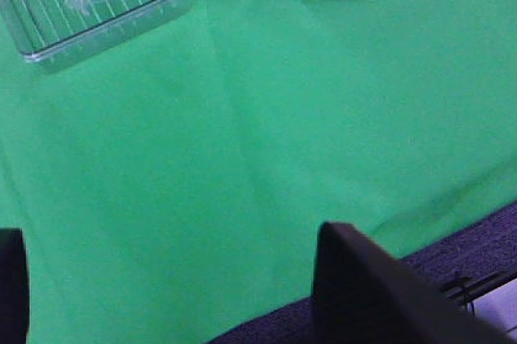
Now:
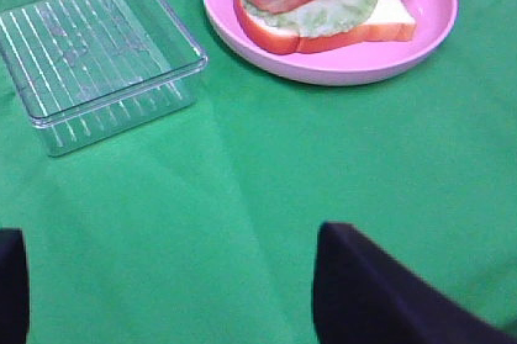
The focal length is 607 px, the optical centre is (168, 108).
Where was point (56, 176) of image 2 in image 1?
[51, 93]
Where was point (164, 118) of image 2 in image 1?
[157, 26]
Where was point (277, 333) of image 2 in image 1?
[257, 250]
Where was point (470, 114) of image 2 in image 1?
[470, 21]
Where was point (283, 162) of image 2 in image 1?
[275, 77]
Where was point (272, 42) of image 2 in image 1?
out of view
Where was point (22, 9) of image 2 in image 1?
out of view
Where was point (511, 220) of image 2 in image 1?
[485, 140]
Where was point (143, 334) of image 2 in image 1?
[140, 251]
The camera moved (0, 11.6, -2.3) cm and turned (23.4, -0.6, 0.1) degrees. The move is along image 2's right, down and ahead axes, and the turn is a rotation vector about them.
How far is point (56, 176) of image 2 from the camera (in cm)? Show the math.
Same point in image 1: (51, 93)
Lens distortion: small
Without the rotation = (51, 93) rotated by (-23.4, 0.6, -0.1) degrees = (49, 353)
Parallax in y = 353 - 176 = 177 px
Pixels from centre = 353 - 108 = 245 px
Depth = (focal length * move down - pixels from centre * move ahead) / parallax = (607 * 11.6 - 245 * (-2.3)) / 177 = (7041.2 - (-563.5)) / 177 = 7604.7 / 177 = 43.0 cm
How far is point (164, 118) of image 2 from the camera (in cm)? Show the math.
Same point in image 1: (157, 26)
Lens distortion: small
Without the rotation = (157, 26) rotated by (-23.4, 0.6, -0.1) degrees = (163, 279)
Parallax in y = 279 - 118 = 161 px
Pixels from centre = 279 - 108 = 171 px
Depth = (focal length * move down - pixels from centre * move ahead) / parallax = (607 * 11.6 - 171 * (-2.3)) / 161 = (7041.2 - (-393.3)) / 161 = 7434.5 / 161 = 46.2 cm
